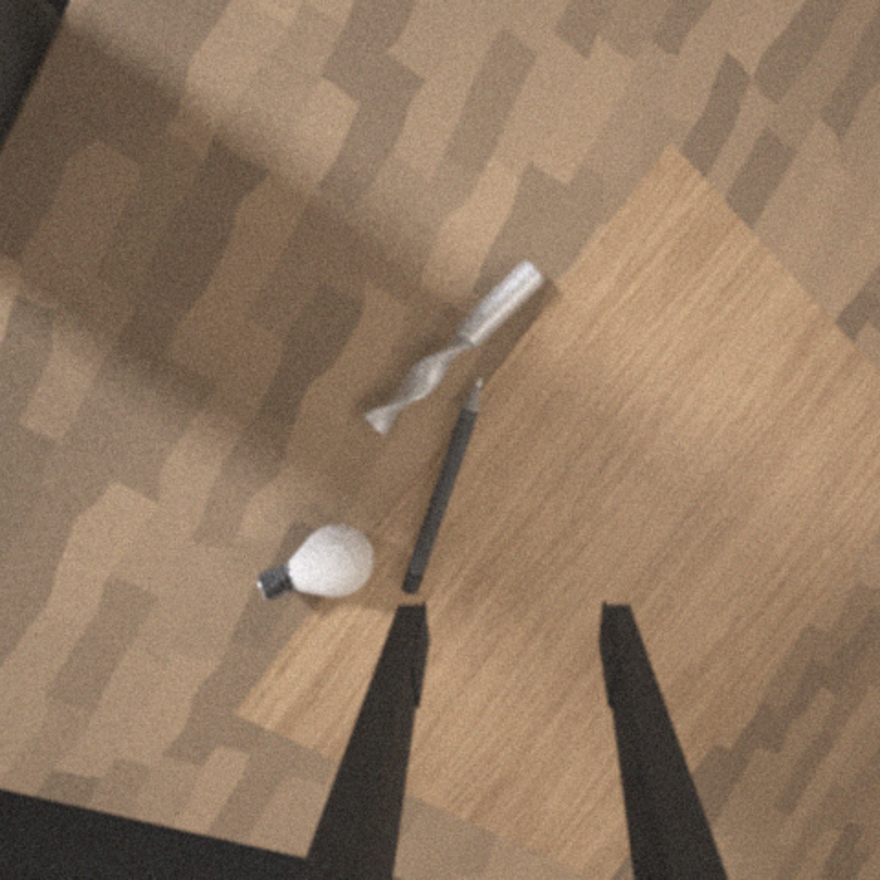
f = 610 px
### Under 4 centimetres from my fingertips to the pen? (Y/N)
N

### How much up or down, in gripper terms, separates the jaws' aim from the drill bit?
3.5 centimetres up

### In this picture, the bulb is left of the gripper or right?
Left

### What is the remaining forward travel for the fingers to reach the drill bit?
10.5 centimetres

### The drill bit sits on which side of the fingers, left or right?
Left

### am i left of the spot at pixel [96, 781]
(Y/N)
N

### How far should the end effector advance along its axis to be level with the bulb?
5.2 centimetres

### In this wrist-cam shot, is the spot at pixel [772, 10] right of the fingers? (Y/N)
Y

